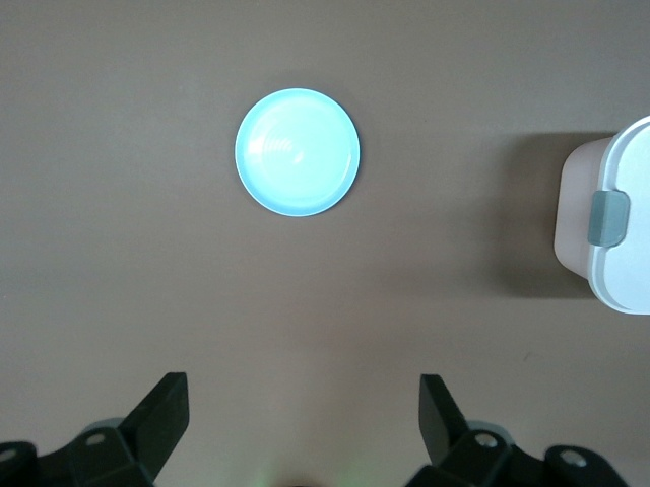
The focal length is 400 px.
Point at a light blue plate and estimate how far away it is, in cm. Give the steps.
Location: (296, 152)
Edge pixels: (297, 88), (297, 216)
Size in the image = 216 - 88 = 128 px
Actual size ≈ 18.7 cm
Distance from the camera = focal length · actual size / size in the image = 400 · 18.7 / 128 = 58.4 cm
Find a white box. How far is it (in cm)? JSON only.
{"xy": [622, 275], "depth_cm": 46.8}
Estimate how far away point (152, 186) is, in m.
0.61
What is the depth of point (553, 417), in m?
0.68
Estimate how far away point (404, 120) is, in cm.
58.8
